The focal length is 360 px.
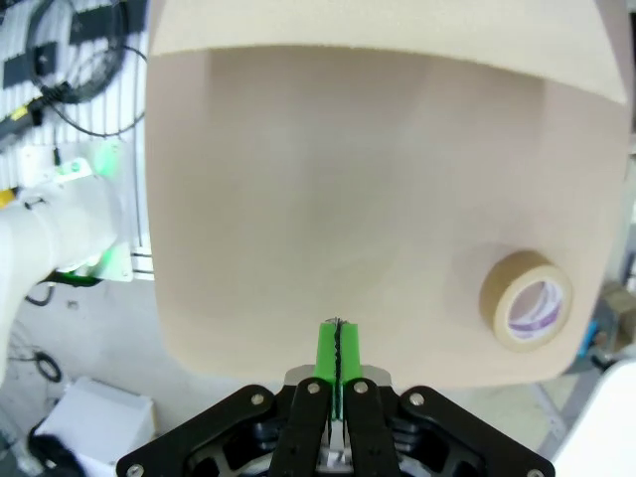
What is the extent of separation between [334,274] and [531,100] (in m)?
0.300

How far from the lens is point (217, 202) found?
0.376m

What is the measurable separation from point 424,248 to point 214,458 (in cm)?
34.1

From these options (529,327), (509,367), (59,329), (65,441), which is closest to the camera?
(529,327)

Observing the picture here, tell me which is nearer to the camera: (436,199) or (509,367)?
(436,199)

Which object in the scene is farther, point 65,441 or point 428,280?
point 65,441

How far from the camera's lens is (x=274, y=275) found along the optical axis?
40.2 centimetres

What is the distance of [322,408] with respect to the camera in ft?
0.305

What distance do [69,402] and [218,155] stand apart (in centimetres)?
174.3

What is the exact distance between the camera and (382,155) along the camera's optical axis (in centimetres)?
35.8

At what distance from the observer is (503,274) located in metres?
0.370

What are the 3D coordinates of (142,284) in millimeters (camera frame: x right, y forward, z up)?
(-732, 1375, -161)

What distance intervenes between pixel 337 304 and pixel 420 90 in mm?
252

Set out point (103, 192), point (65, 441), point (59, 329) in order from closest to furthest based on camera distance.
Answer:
1. point (103, 192)
2. point (65, 441)
3. point (59, 329)

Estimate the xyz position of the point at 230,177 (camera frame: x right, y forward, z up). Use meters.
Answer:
(-0.093, 0.367, 0.072)

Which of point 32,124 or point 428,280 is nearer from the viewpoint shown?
point 428,280

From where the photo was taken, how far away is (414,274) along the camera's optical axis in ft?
1.308

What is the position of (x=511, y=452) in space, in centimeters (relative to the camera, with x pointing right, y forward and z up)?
(4.9, 7.2, -5.3)

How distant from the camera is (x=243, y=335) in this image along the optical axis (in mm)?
428

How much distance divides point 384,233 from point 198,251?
0.208 metres

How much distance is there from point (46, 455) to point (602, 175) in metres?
1.948

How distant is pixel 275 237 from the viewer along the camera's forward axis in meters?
0.388

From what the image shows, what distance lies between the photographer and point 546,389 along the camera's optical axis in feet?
4.889
